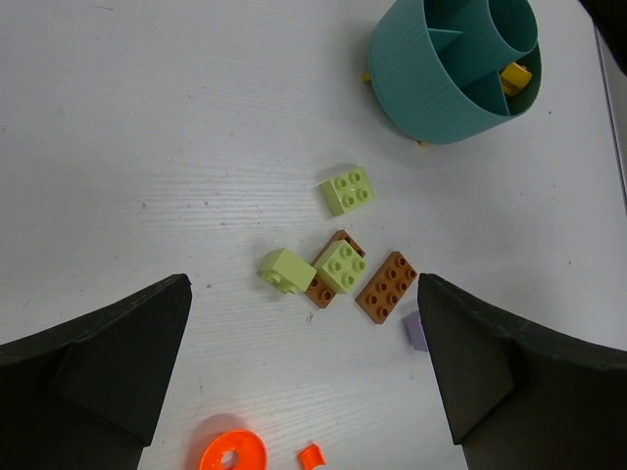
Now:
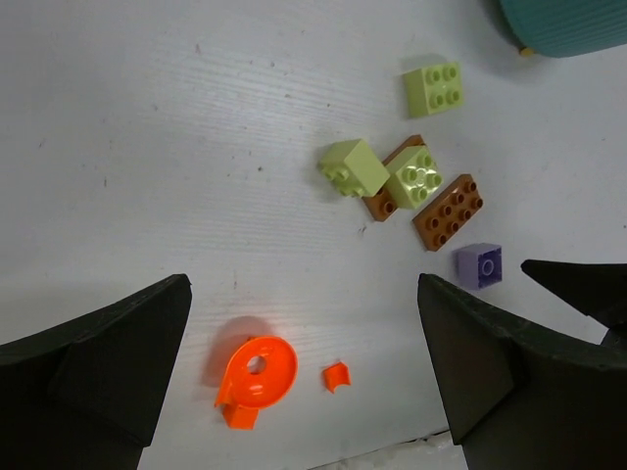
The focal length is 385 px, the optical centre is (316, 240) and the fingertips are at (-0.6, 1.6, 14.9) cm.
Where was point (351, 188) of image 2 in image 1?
[286, 287]
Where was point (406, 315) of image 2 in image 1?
[368, 388]
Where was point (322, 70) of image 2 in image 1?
[249, 197]
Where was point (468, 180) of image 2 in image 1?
[397, 256]
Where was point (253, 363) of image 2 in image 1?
[227, 459]
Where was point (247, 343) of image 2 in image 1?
[217, 438]
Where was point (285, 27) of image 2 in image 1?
[212, 174]
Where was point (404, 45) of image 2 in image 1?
[315, 163]
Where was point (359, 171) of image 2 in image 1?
[287, 274]
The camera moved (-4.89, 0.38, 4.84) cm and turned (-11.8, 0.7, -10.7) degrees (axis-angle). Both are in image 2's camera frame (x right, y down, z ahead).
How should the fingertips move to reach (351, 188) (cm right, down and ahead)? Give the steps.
Match in image 1: (286, 287)
Lens distortion: small
Without the rotation = (286, 287) rotated by (11.8, -0.7, 10.7) degrees = (281, 201)
Shift in x = 281 - 351 = -70 px
Pixels from centre = 281 - 316 = -35 px
Depth = (focal length * move right - pixels from centre * move ahead) / shift = (385 * (-4.89) - (-35) * 4.84) / (-70) = (-1882.65 - (-169.4)) / (-70) = -1713.25 / (-70) = 24.5 cm
Right of the camera = (x - centre x) * depth / focal length = (351 - 316) * 24.5 / 385 = 2.2 cm
Down from the camera = (y - centre y) * depth / focal length = (188 - 240) * 24.5 / 385 = -3.3 cm
From the fingertips = (right, down, depth) - fingertips = (2.2, -3.3, 24.5) - (-0.6, 1.6, 14.9) = (2.8, -4.9, 9.6) cm
Between the fingers? no
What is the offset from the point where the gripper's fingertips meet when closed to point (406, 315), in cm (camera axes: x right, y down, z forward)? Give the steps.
Match in image 1: (368, 388)
Lens distortion: small
Without the rotation = (368, 388) rotated by (11.8, -0.7, 10.7) degrees = (341, 309)
Shift in x = 341 - 406 = -65 px
Pixels from centre = 341 - 316 = 25 px
Depth = (focal length * move right - pixels from centre * move ahead) / shift = (385 * (-4.89) - 25 * 4.84) / (-65) = (-1882.65 - 121) / (-65) = -2003.65 / (-65) = 30.8 cm
Right of the camera = (x - centre x) * depth / focal length = (406 - 316) * 30.8 / 385 = 7.2 cm
Down from the camera = (y - centre y) * depth / focal length = (315 - 240) * 30.8 / 385 = 6.0 cm
From the fingertips = (right, down, depth) - fingertips = (7.2, 6.0, 30.8) - (-0.6, 1.6, 14.9) = (7.8, 4.4, 15.9) cm
Between the fingers? no
